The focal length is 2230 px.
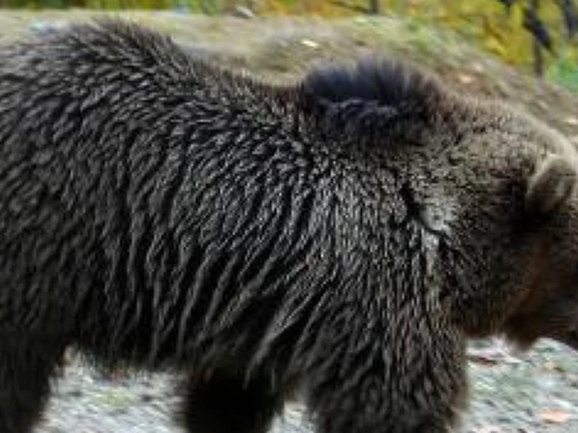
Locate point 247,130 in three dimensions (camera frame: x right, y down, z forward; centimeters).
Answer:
(-15, -30, 785)

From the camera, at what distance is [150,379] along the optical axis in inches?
383

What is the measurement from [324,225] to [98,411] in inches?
91.0

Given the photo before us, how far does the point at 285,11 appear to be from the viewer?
2880 centimetres

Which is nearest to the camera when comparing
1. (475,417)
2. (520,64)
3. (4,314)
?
(4,314)

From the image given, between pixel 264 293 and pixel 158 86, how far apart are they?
820mm

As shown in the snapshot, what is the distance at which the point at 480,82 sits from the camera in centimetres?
1876

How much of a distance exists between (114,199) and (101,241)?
15cm

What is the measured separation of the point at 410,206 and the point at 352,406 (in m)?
0.75

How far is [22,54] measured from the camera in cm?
778

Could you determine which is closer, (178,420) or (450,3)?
(178,420)

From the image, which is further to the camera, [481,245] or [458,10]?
[458,10]

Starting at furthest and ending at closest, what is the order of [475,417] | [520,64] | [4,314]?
[520,64] → [475,417] → [4,314]

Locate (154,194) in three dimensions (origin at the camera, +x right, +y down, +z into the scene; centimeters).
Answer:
(-46, -8, 767)

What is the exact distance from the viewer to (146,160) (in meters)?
7.68

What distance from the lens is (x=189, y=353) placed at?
25.6ft

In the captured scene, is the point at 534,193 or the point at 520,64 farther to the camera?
the point at 520,64

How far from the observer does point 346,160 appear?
7.89m

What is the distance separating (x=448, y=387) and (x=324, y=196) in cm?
79

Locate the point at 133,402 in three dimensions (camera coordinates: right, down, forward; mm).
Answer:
(-692, 828, 9917)

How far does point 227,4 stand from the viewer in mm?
27552

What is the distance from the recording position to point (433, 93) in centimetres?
814

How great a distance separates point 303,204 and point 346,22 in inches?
453
